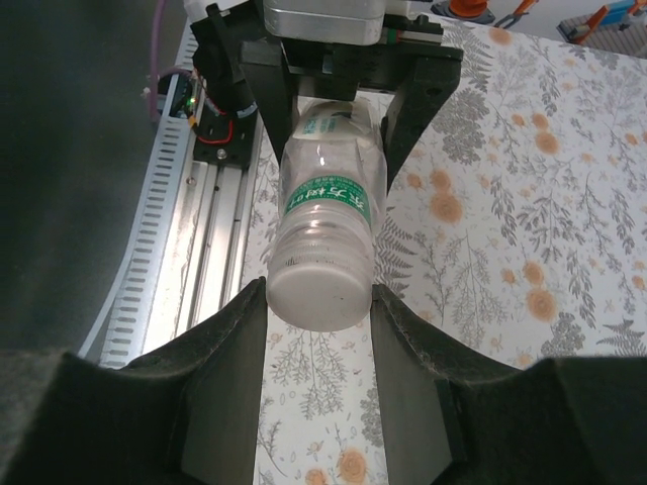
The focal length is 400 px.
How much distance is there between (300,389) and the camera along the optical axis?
1.385 ft

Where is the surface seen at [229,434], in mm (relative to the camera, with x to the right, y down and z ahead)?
(-22, 44, 90)

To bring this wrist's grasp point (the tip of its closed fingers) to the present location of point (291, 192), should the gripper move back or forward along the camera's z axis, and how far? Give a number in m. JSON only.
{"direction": "forward", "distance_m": 0.037}

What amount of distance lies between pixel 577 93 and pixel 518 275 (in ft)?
1.217

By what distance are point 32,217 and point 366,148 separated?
16.49 inches

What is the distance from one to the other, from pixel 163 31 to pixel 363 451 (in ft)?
1.973

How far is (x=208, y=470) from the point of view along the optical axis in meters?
0.078

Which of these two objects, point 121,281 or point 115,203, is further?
point 115,203

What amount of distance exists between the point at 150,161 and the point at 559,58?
692 mm

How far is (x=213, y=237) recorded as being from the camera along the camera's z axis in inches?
18.31

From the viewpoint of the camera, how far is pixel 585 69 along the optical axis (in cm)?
68.9

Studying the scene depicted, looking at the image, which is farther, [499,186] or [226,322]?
[499,186]

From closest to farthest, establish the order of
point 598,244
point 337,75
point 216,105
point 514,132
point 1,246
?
1. point 337,75
2. point 1,246
3. point 216,105
4. point 598,244
5. point 514,132

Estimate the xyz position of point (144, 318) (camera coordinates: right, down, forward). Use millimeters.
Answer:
(-193, 83, 420)

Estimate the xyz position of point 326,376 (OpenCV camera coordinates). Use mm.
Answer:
(1, 147, 431)

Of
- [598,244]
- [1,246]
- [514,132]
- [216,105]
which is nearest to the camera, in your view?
[1,246]

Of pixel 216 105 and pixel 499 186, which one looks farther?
pixel 499 186

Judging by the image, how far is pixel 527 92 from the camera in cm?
64.2

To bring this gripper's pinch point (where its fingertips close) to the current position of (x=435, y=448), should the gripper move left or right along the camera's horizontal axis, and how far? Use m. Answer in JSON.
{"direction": "right", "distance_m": 0.020}

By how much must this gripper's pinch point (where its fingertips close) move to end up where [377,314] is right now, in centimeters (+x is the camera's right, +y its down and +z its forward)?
(1.9, 0.5, -1.8)

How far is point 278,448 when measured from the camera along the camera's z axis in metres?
0.399

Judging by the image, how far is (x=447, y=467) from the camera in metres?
0.064

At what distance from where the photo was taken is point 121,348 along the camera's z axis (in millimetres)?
406

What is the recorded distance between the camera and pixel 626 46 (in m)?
0.781

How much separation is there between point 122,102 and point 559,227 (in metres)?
0.614

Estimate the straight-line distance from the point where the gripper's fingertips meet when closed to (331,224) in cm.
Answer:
2.6

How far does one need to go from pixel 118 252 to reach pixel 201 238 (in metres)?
0.090
